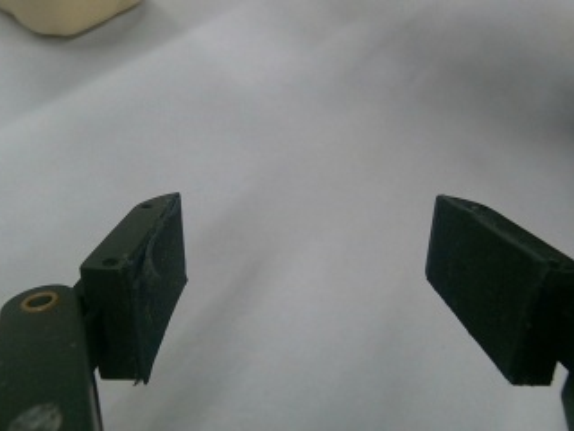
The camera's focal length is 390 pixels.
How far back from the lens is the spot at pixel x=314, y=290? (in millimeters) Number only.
175
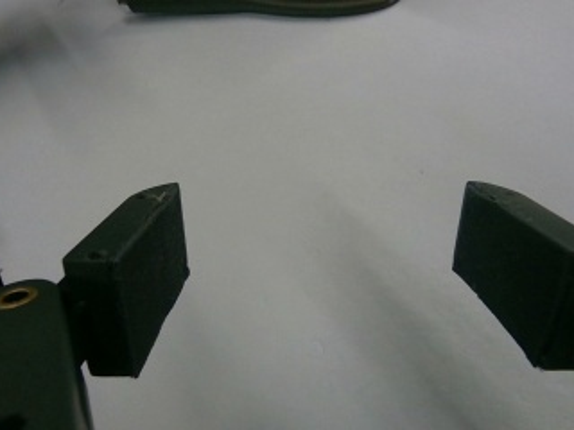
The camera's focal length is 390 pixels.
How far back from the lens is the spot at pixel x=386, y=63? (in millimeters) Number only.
217
